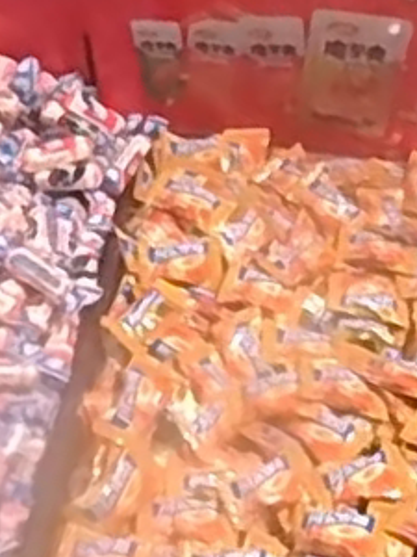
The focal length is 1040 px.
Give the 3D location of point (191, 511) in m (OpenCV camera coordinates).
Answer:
(-0.007, 0.102, 0.454)

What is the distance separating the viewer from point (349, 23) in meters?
0.54

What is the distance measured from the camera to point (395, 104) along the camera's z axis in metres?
0.59

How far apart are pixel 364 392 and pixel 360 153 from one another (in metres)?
0.18

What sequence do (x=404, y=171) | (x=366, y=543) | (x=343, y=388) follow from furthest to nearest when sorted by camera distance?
(x=404, y=171)
(x=343, y=388)
(x=366, y=543)

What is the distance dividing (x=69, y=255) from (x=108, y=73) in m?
0.12

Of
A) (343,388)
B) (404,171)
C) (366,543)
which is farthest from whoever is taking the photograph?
(404,171)

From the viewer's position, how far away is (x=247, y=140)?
61.6 centimetres

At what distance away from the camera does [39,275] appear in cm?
51.4

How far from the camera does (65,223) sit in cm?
57.3

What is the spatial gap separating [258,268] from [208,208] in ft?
0.14

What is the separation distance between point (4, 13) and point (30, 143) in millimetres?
83

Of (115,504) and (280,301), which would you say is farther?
(280,301)

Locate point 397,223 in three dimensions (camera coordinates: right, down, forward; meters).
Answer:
(0.105, -0.030, 0.577)

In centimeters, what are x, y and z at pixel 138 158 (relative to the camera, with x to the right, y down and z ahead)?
(-3.9, -6.7, 59.1)

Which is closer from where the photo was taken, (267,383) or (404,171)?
(267,383)

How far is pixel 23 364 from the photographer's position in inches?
19.96

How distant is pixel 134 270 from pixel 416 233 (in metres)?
0.16

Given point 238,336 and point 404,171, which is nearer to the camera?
point 238,336

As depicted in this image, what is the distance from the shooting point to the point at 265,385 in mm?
502

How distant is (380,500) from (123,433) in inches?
4.68

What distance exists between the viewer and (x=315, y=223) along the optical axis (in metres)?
0.57

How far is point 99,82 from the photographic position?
60.8cm
